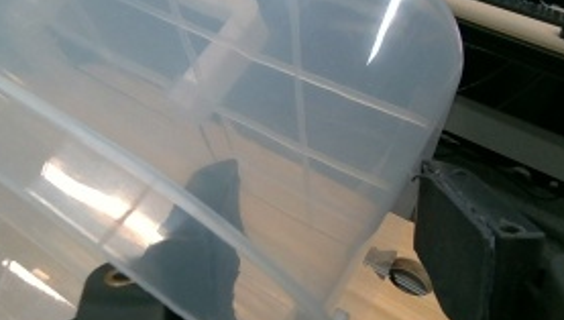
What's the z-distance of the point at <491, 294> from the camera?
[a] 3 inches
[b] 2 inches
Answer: a
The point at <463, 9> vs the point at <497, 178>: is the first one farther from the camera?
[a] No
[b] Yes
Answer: a
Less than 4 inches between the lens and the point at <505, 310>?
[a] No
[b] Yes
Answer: b
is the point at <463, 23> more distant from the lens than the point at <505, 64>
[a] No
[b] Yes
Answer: a
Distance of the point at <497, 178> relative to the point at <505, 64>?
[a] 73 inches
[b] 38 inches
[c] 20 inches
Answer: c
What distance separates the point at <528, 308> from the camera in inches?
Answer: 3 inches.
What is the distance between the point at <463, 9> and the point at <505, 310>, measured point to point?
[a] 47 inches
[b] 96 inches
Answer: a
